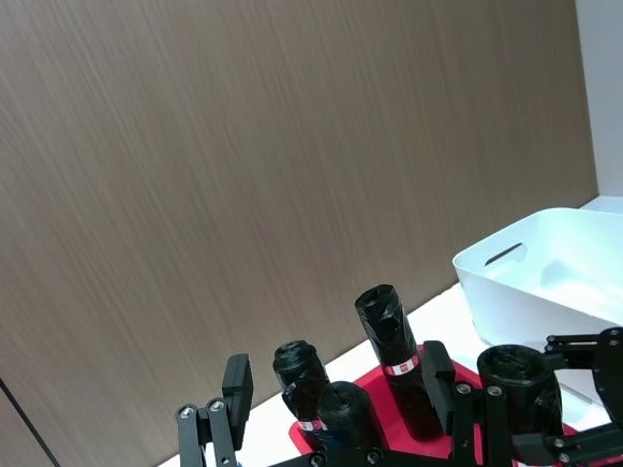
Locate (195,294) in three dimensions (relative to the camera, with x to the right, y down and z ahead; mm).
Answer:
(-143, 75, 527)

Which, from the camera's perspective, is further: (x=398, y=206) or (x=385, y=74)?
(x=398, y=206)

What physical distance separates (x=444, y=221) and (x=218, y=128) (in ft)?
1.259

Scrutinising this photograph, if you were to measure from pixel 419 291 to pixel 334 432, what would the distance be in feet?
1.409

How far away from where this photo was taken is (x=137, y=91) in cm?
46.6

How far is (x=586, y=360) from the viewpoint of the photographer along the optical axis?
28.2 cm

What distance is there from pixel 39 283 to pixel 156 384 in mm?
178

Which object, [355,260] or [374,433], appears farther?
[355,260]

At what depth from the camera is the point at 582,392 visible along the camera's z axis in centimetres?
42.3

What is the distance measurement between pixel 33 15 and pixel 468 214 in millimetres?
633

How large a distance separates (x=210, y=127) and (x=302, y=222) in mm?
171

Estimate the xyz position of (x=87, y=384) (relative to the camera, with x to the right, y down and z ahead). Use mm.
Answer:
(-256, 173, 488)

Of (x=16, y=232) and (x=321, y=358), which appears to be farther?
(x=321, y=358)

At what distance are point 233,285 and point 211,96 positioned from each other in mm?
234

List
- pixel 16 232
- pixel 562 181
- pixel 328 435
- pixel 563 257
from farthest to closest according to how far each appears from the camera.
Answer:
1. pixel 562 181
2. pixel 563 257
3. pixel 16 232
4. pixel 328 435

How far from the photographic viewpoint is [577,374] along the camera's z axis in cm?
41.5

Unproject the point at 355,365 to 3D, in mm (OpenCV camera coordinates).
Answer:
(63, 187, 602)

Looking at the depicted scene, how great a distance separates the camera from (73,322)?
18.62 inches

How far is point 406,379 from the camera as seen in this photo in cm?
41.1

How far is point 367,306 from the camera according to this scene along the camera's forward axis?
40.1cm

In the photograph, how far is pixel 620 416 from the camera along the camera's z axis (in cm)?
22.8

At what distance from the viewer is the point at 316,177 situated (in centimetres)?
57.2

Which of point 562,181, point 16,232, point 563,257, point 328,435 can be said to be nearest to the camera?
point 328,435
